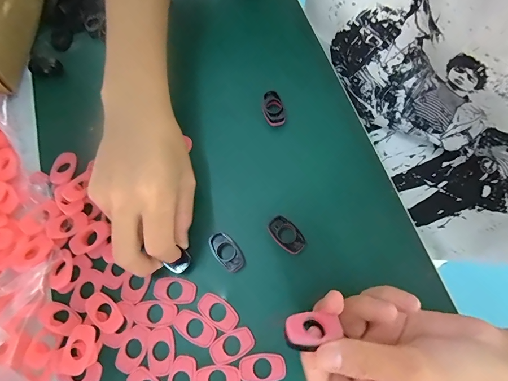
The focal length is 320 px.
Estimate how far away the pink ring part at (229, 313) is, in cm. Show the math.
Opposite edges: (202, 296), (235, 327)
True span ≈ 3.4 cm
Span in pixels = √((235 - 202)² + (327 - 296)²) = 45 px
Distance = focal length × true span / span in pixels = 320 × 3.4 / 45 = 24.2 cm
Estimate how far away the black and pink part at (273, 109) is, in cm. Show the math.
Opposite edges: (268, 91), (278, 126)
True span ≈ 3.4 cm
Span in pixels = √((278 - 268)² + (126 - 91)²) = 36 px
Distance = focal length × true span / span in pixels = 320 × 3.4 / 36 = 30.2 cm
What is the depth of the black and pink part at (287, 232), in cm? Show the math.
Opposite edges: (271, 219), (302, 250)
True span ≈ 3.5 cm
Span in pixels = √((302 - 271)² + (250 - 219)²) = 44 px
Distance = focal length × true span / span in pixels = 320 × 3.5 / 44 = 25.5 cm
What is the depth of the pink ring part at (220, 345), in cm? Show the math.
Opposite edges: (210, 356), (252, 335)
True span ≈ 3.4 cm
Span in pixels = √((252 - 210)² + (356 - 335)²) = 47 px
Distance = focal length × true span / span in pixels = 320 × 3.4 / 47 = 23.1 cm
